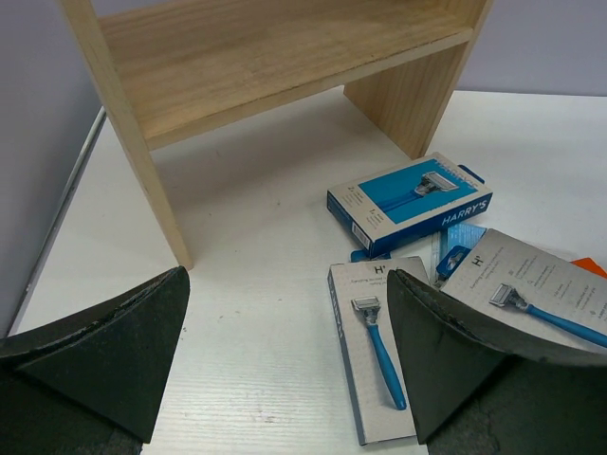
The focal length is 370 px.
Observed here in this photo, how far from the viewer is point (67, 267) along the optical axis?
0.458 m

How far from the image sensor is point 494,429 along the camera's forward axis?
6.8 cm

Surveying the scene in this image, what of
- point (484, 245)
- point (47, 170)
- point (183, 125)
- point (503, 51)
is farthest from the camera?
point (503, 51)

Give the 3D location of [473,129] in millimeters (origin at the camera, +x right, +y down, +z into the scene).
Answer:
(297, -177, 639)

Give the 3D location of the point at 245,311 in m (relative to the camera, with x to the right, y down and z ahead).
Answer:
(-0.066, 0.094, 0.438)

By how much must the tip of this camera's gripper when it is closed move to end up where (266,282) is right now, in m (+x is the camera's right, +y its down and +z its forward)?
(-0.039, 0.046, 0.310)

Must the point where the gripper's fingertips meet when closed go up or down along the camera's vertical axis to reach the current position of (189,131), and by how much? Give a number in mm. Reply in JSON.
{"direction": "up", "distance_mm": 100}

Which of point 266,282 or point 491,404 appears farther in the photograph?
point 266,282

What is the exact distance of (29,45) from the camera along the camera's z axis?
48.8cm

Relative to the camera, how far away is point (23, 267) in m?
0.479

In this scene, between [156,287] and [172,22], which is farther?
[172,22]

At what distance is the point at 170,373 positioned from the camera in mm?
396

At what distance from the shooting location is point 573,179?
58.5 cm

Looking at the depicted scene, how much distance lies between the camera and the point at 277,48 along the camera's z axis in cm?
36.6

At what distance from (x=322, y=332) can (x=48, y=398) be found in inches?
14.89

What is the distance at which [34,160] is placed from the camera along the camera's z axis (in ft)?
1.649

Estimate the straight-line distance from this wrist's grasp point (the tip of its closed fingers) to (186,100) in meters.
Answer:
0.230

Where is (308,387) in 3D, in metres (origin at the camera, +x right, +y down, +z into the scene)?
(0.008, 0.165, 0.395)

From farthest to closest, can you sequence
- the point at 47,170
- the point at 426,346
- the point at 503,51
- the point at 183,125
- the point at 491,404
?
1. the point at 503,51
2. the point at 47,170
3. the point at 183,125
4. the point at 426,346
5. the point at 491,404

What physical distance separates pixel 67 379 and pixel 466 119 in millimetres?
707

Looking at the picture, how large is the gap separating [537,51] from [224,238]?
626mm

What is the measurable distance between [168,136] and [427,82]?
0.363m

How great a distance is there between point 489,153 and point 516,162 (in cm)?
4.4

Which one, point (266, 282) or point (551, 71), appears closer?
point (266, 282)

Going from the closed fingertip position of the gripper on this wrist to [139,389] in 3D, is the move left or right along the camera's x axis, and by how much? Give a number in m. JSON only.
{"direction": "left", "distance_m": 0.041}

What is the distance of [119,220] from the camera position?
0.501 metres

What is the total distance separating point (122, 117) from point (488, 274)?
386mm
